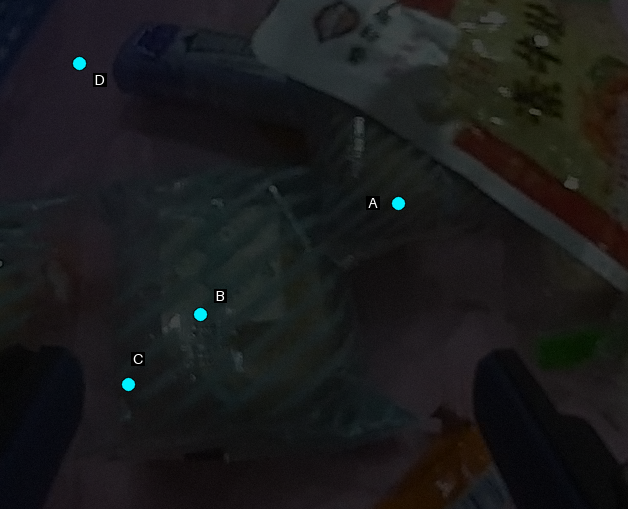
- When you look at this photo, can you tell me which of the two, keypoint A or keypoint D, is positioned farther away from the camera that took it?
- keypoint D
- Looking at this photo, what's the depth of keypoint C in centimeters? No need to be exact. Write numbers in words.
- fourteen centimetres
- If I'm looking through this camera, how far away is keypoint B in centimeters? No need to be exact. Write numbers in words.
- fourteen centimetres
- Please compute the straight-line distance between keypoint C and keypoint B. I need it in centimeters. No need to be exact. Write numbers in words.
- three centimetres
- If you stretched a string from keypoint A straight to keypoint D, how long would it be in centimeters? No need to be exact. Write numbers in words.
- seventeen centimetres
